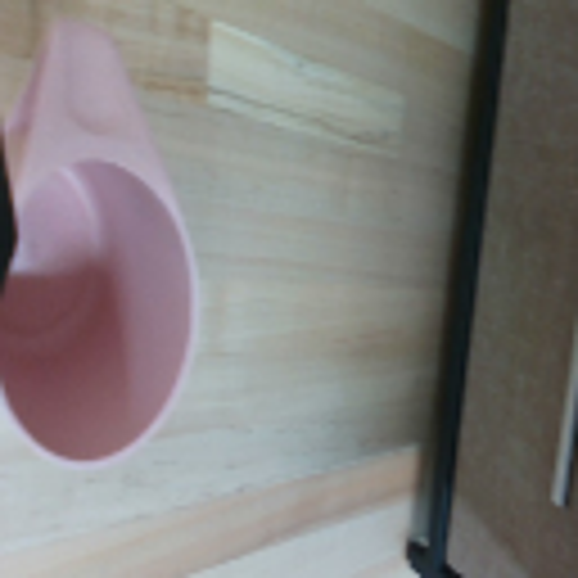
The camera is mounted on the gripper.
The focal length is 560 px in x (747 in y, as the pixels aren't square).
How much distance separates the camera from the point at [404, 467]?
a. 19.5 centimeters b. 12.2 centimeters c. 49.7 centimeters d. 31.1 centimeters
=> c.
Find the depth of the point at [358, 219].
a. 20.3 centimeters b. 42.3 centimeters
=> b.
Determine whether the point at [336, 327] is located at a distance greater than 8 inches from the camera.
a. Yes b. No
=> a.
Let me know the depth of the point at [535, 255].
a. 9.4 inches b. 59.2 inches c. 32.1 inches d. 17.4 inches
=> d.
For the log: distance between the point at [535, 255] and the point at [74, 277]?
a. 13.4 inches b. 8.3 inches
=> a.
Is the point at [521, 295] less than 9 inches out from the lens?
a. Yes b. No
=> b.
